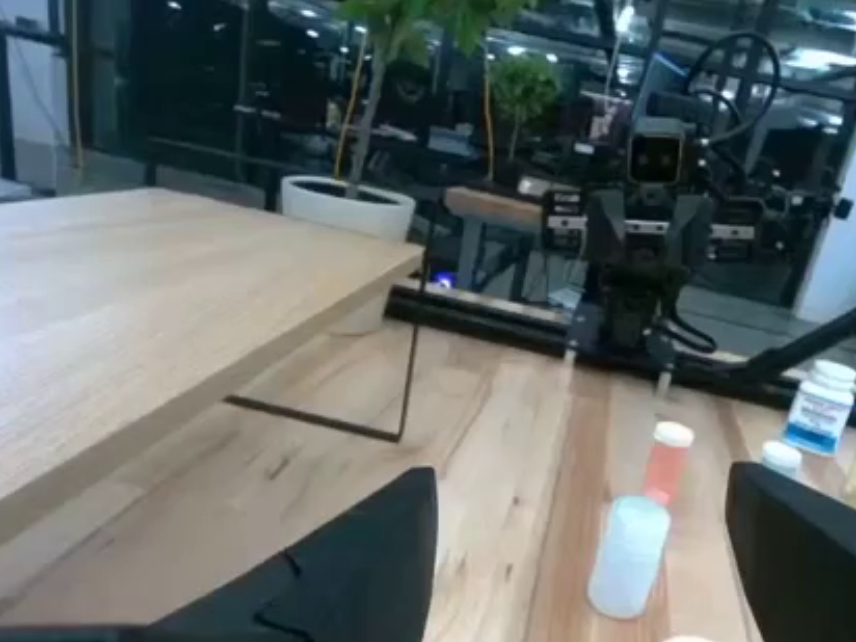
the cap at column 672, row 433 sideways correction:
94 mm right
remaining stroke from the fingertips to the cap at column 672, row 433:
330 mm
